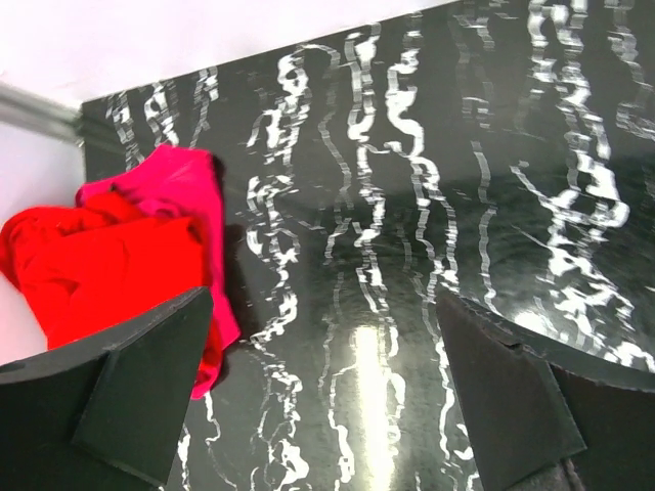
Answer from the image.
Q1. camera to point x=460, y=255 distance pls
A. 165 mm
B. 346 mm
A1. B.

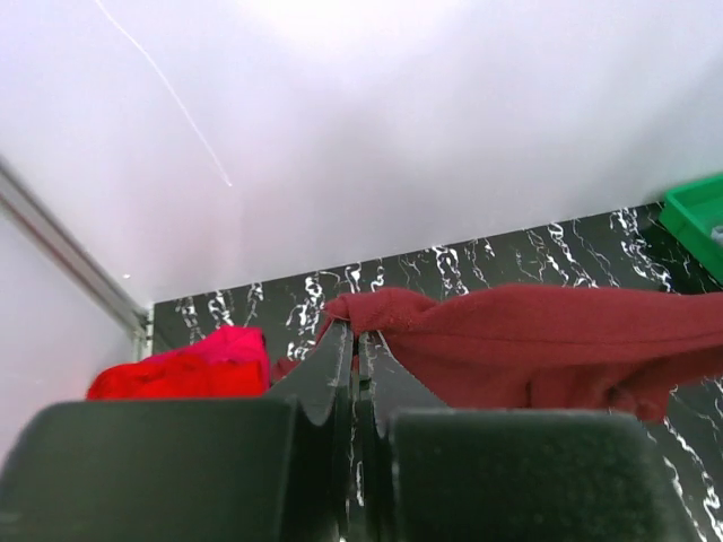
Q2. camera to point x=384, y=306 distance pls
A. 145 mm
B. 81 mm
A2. A.

